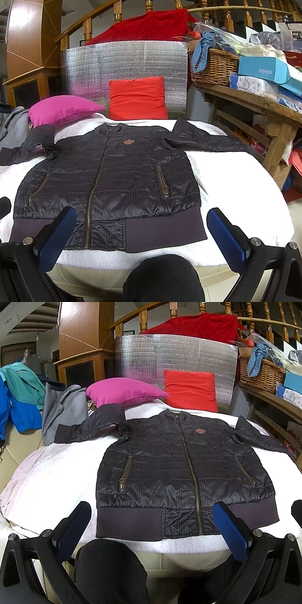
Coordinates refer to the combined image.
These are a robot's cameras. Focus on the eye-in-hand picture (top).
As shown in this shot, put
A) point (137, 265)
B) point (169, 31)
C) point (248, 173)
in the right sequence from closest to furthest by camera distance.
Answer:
point (137, 265) → point (248, 173) → point (169, 31)

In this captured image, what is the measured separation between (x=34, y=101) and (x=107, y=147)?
0.86 m

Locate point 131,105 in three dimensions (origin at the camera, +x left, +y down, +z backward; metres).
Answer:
(0.128, -0.308, -1.012)

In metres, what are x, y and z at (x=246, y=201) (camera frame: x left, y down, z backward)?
(-0.263, 0.130, -0.351)

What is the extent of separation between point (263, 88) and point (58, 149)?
861mm

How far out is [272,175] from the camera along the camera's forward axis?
23.76 inches

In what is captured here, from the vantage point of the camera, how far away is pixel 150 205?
30.7cm

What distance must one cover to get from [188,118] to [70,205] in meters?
1.21

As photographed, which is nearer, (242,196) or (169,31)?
(242,196)

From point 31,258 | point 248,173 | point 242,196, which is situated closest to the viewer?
point 31,258

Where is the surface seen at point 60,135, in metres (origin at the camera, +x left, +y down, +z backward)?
(0.477, -0.087, -0.722)

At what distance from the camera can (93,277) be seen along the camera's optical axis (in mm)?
224

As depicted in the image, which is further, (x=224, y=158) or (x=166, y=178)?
(x=224, y=158)

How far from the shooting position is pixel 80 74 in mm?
1037

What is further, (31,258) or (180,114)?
(180,114)

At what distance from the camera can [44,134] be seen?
51.7 cm

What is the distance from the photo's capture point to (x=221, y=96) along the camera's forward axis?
0.78 m

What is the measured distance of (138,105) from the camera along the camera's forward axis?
1.01 metres

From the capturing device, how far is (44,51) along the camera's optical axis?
0.76 meters

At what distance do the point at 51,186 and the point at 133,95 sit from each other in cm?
86.7

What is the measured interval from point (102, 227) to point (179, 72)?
1146 millimetres

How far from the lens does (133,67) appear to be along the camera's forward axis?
1064mm

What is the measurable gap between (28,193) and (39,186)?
4.3 cm
